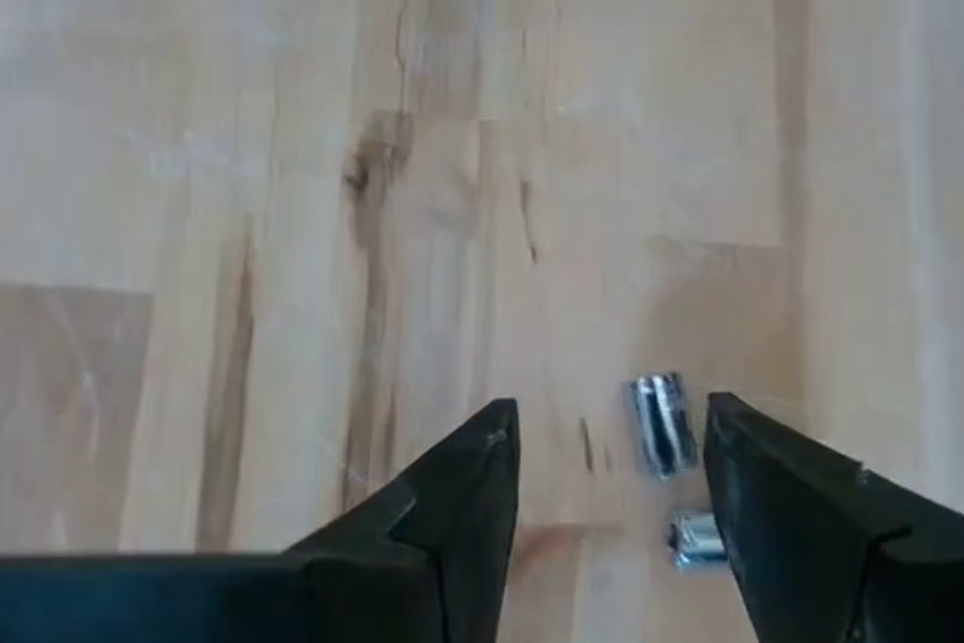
What lateral offset do the fingertips have to make up to be aligned with the small shiny socket at pixel column 655, row 391, in centimeters?
1.9 cm to the right
How far forward is the small shiny socket at pixel column 655, row 391, measured from the fingertips along where the gripper points, in centimeters?
About 5.6 cm
